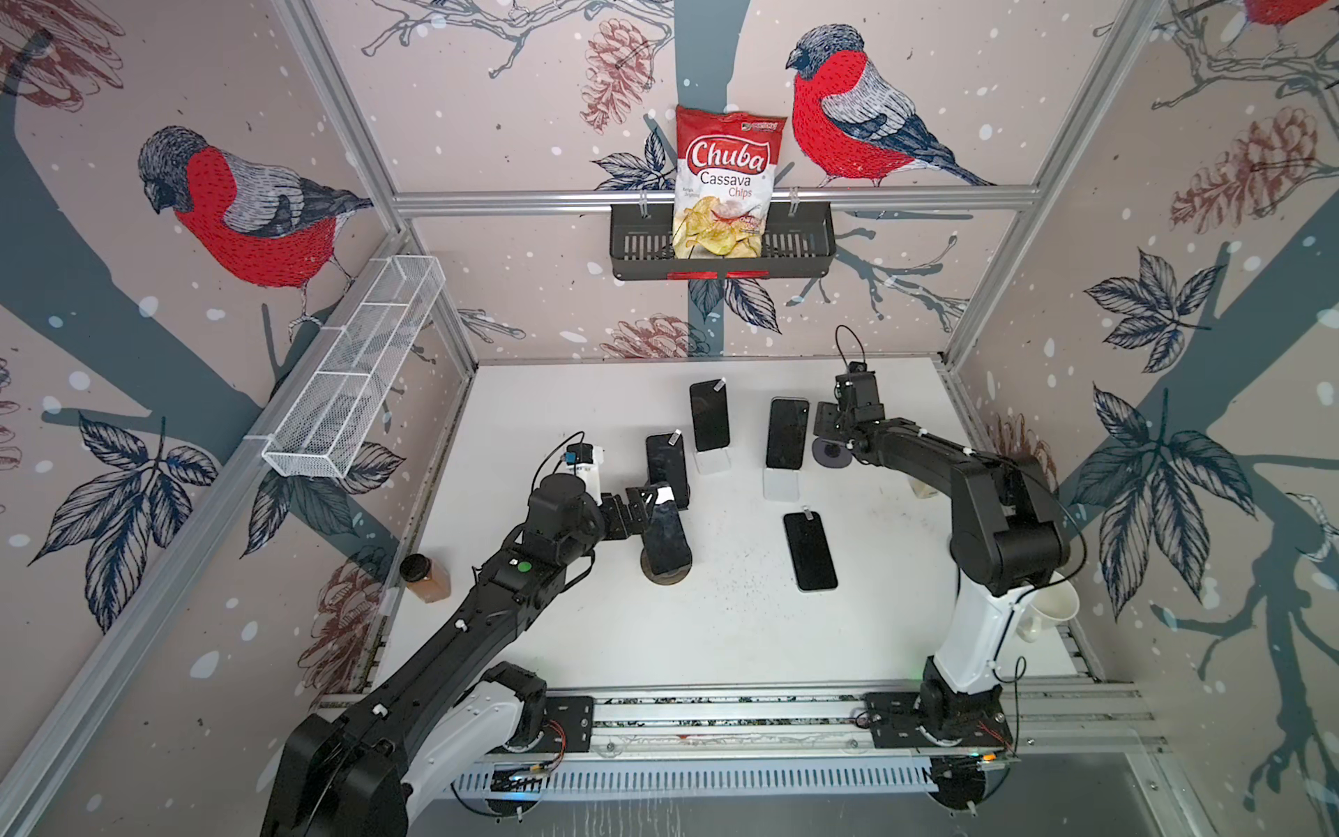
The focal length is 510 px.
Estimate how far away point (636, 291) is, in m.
1.146
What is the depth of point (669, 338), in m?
1.238
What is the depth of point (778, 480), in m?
1.012
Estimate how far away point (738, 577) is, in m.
0.891
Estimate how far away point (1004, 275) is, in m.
1.060
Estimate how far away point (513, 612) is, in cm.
55.1
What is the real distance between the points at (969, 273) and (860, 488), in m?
0.531
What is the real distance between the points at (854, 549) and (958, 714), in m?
0.305
